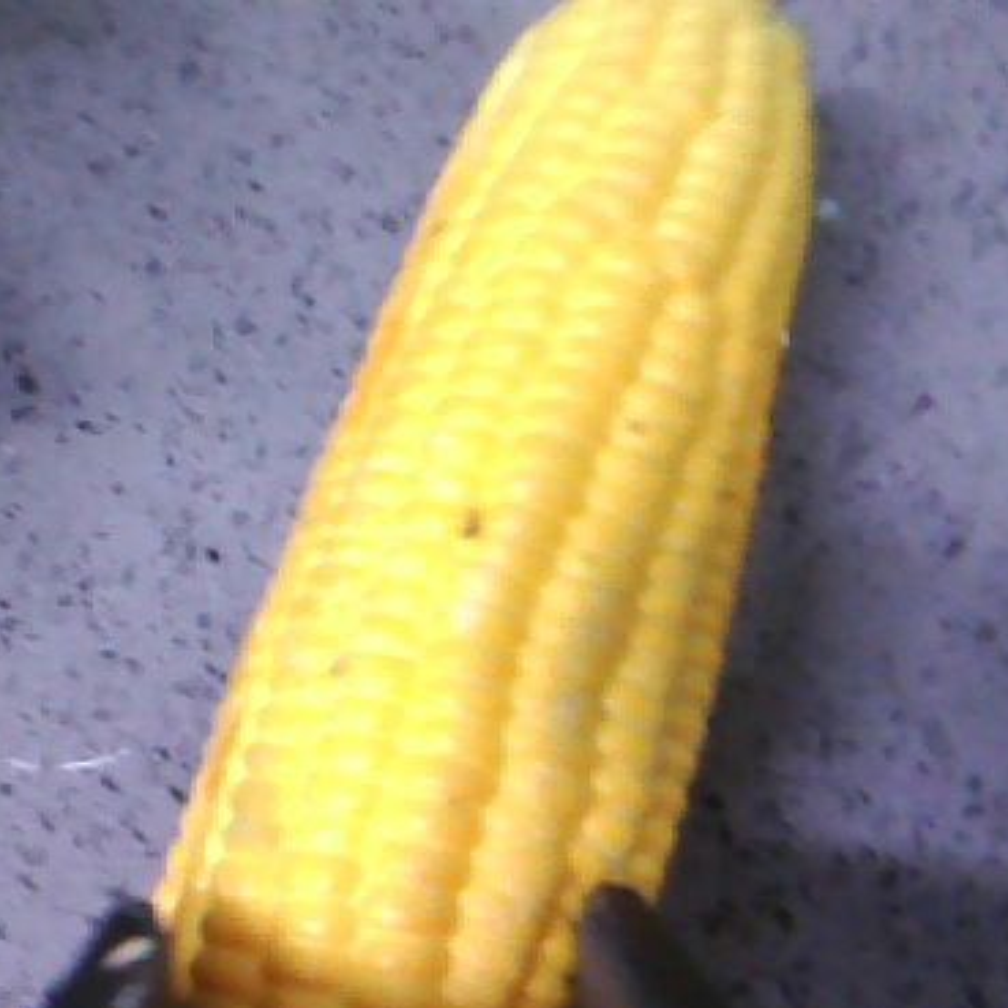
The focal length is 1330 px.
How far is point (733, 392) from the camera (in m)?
0.131
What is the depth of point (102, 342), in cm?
19.6
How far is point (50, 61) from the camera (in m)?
0.213
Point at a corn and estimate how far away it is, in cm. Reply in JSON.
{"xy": [457, 736], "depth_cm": 11.1}
